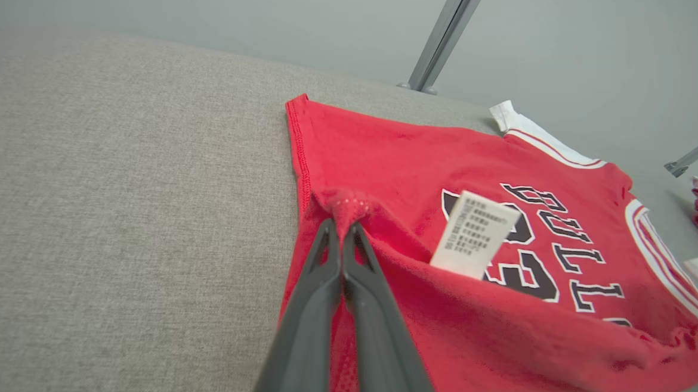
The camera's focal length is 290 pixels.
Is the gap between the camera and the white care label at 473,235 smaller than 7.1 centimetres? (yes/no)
No.
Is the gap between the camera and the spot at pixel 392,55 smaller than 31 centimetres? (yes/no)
No.
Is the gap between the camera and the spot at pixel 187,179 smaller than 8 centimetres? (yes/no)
No.
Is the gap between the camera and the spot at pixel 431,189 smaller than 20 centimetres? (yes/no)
No.
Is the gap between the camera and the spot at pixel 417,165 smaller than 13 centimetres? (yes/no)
No.
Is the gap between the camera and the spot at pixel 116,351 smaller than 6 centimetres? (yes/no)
No.
